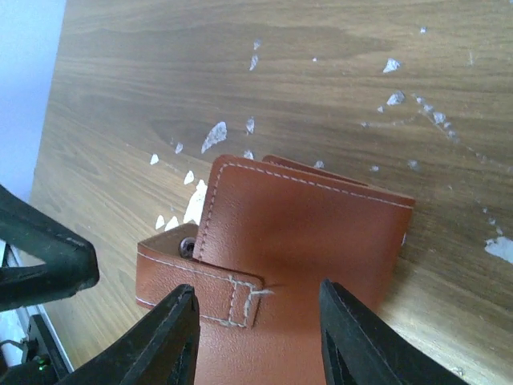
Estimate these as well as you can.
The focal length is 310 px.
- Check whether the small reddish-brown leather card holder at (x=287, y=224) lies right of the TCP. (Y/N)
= Y
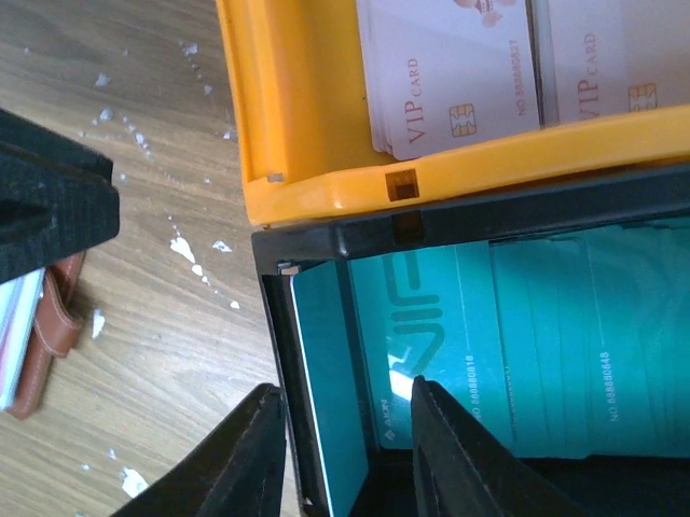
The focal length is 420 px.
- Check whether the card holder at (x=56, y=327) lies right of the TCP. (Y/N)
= N
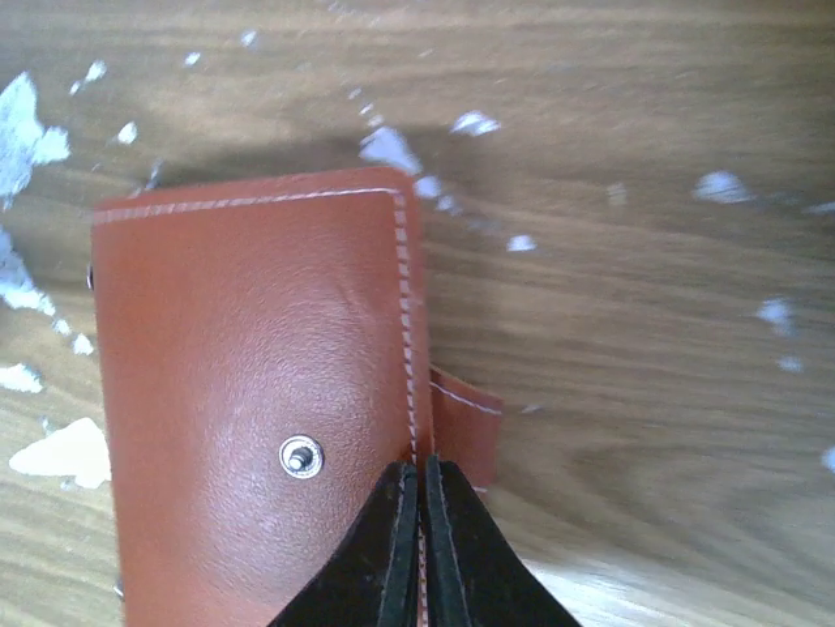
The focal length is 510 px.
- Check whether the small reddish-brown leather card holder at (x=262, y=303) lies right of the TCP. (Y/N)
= N
